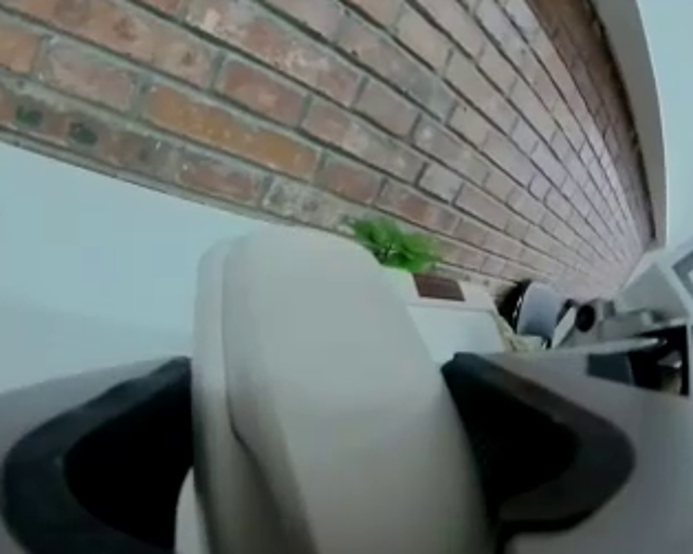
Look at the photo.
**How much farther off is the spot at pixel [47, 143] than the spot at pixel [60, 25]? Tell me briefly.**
Close to 59 mm.

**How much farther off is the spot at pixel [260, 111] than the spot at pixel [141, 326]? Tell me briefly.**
Close to 128 mm.

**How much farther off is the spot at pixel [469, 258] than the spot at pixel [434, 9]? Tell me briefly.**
Close to 389 mm.

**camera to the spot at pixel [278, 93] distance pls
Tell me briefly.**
Maybe 340 mm.

